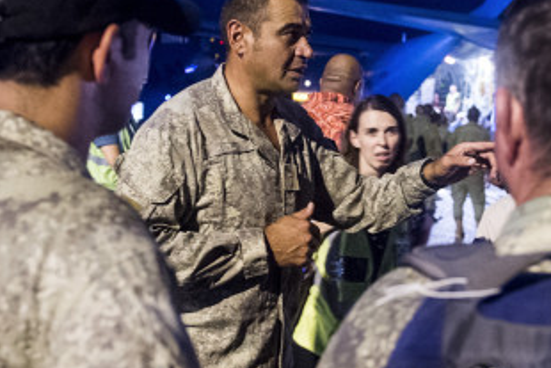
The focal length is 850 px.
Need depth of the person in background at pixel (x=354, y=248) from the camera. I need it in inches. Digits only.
85.9
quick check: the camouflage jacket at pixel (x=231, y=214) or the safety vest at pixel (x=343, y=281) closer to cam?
camouflage jacket
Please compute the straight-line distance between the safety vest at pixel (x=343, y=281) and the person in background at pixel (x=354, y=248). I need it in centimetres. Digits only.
10.6
